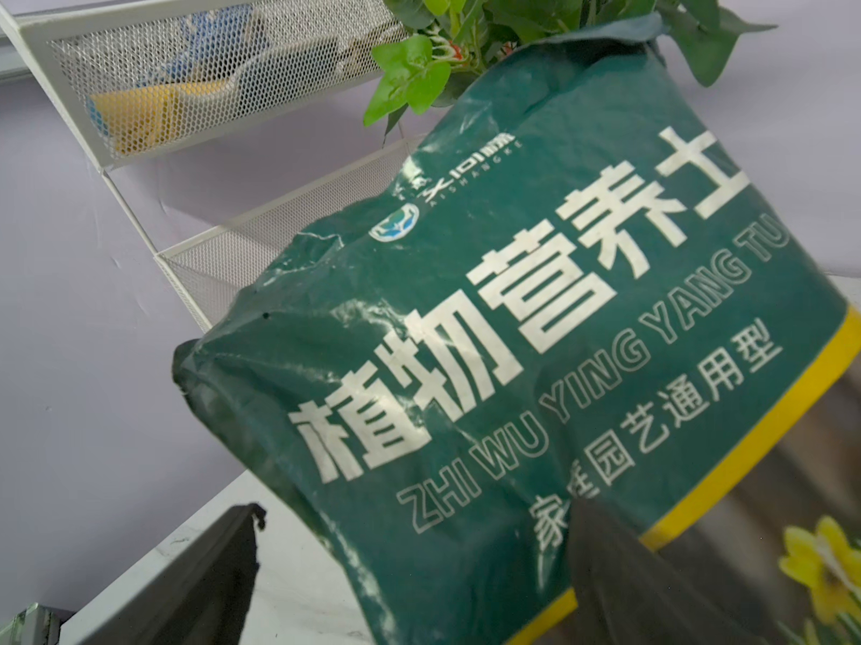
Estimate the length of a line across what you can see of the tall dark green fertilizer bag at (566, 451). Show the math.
Actual size ≈ 14.0 cm
Opposite edges: (356, 594), (823, 277)
Size in the image = √((823 - 356)² + (594 - 277)²) = 564 px
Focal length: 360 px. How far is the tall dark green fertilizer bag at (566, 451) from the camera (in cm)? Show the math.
Distance = focal length × actual size / size in the image = 360 × 14.0 / 564 = 8.9 cm
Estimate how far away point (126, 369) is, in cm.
35.7
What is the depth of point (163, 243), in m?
0.35
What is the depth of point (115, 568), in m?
0.39
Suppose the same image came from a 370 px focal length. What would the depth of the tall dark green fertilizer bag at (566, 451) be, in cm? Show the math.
Distance = focal length × actual size / size in the image = 370 × 14.0 / 564 = 9.2 cm
